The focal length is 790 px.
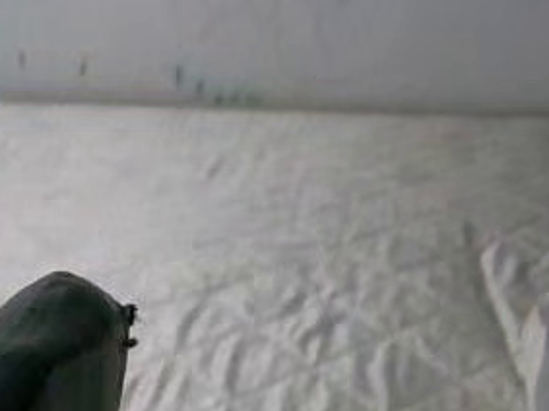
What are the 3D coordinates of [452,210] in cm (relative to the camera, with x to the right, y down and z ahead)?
(24.9, 0.7, 109.6)

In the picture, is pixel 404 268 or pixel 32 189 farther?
pixel 32 189

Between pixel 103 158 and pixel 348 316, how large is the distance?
0.615 m

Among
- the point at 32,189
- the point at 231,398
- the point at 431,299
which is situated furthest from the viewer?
the point at 32,189

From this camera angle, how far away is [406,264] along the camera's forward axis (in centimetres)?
96.0

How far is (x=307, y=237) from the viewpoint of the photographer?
1033 mm

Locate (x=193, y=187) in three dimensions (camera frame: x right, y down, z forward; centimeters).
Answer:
(-12.0, -2.5, 119.9)

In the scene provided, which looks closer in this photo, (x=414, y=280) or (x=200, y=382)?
(x=200, y=382)

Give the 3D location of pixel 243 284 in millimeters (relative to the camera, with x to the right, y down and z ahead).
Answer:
(-35, 92, 925)

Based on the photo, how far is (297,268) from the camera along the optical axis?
95.7cm

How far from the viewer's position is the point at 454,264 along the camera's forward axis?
0.958 metres

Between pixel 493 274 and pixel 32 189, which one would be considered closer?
pixel 493 274

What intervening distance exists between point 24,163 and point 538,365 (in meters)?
0.920

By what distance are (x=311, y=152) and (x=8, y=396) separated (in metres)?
1.253

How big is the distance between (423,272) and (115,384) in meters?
0.873

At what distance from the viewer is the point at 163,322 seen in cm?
85.5

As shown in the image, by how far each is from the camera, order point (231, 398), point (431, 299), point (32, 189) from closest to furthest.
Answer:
point (231, 398)
point (431, 299)
point (32, 189)

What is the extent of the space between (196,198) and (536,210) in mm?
478

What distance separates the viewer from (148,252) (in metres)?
1.004

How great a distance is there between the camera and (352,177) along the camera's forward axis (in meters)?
1.215

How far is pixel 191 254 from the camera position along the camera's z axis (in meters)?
0.995

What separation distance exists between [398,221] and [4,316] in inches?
39.56

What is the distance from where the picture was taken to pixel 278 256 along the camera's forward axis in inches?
38.75
